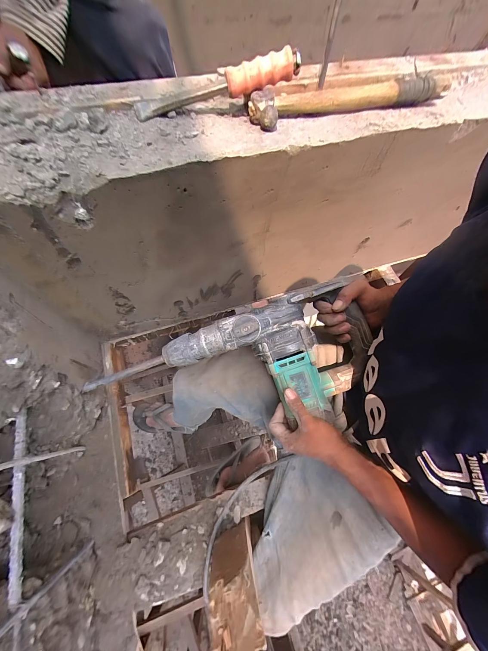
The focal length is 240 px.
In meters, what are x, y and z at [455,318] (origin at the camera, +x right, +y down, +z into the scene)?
(0.176, -0.006, 0.200)

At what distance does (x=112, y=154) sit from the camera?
309 mm

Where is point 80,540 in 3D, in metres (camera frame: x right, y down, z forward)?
(-0.272, 0.359, 0.400)

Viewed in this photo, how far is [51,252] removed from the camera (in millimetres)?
346

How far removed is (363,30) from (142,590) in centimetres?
151.8

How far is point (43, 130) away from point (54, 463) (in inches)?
20.27

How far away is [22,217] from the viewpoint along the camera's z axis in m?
0.291

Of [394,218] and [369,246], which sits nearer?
[394,218]

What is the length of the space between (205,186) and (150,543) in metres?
0.605

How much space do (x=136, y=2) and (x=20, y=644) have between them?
3.234 ft

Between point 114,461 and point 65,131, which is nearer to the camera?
point 65,131

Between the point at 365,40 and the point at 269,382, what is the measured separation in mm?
1140

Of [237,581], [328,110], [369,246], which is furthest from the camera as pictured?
[369,246]

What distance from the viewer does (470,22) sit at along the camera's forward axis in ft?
2.740

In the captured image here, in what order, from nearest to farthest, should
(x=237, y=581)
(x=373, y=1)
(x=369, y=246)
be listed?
1. (x=237, y=581)
2. (x=369, y=246)
3. (x=373, y=1)

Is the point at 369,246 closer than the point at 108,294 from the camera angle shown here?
No

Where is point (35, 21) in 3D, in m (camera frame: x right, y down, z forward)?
(-0.379, -0.554, 0.438)

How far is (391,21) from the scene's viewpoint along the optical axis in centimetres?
77.2

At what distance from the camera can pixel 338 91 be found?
36.4 centimetres

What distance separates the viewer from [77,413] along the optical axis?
1.461 ft

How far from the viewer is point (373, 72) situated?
418mm

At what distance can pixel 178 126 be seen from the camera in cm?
34.4

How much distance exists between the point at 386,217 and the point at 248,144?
37.3 cm
